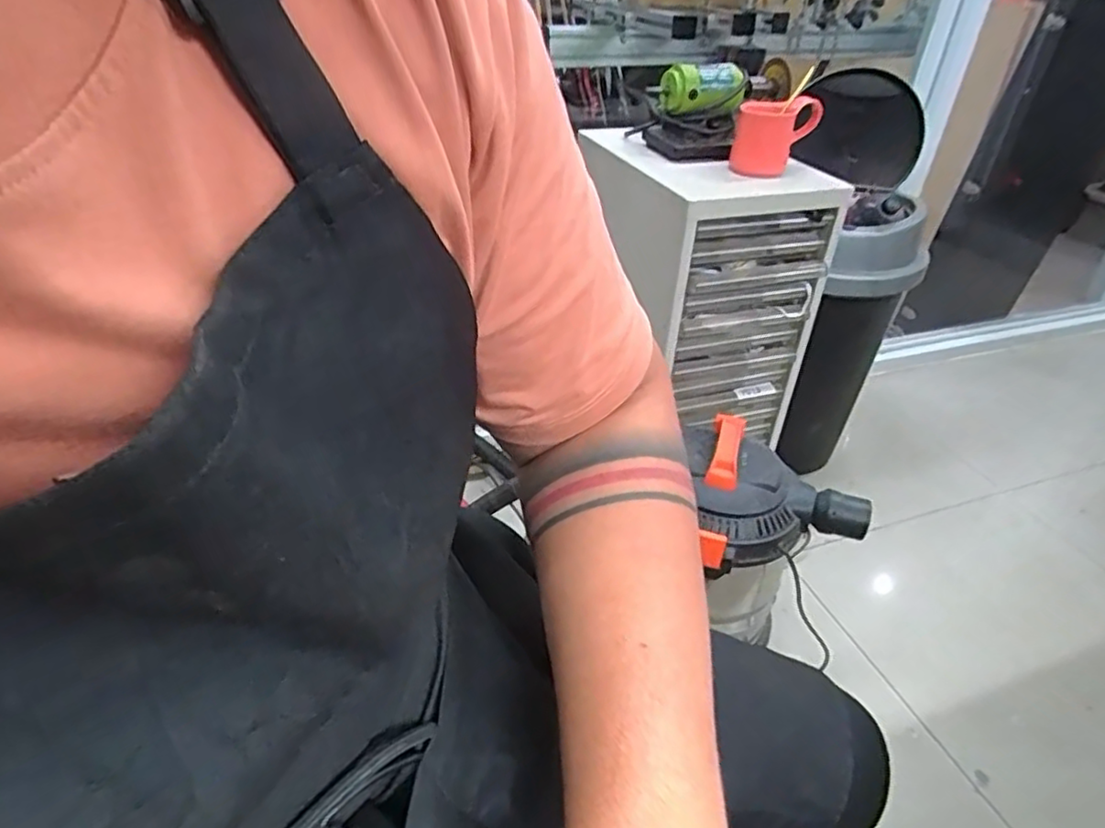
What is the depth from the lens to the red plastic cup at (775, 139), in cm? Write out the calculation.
Edges: (736, 119), (821, 119)
Actual size parallel to the image plane ≈ 13.3 cm
Size in the image = 821 − 736 = 85 px
Focal length ≈ 650 px
Distance = focal length × actual size ÷ size in the image = 650 × 13.3 ÷ 85 = 101.7 cm
